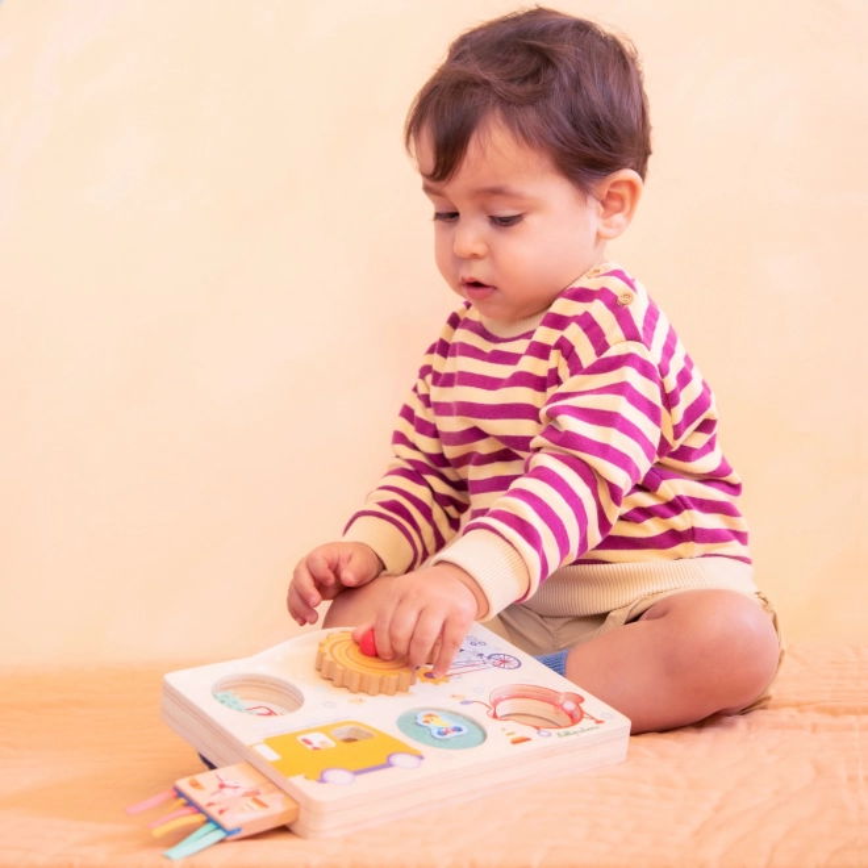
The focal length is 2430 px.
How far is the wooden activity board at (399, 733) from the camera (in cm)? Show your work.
Edge pixels: (162, 698), (627, 742)
Actual size ≈ 22.9 cm
Size in the image = √((627 − 162)² + (742 − 698)²) = 467 px
Depth = focal length × actual size ÷ size in the image = 2430 × 22.9 ÷ 467 = 119.2 cm
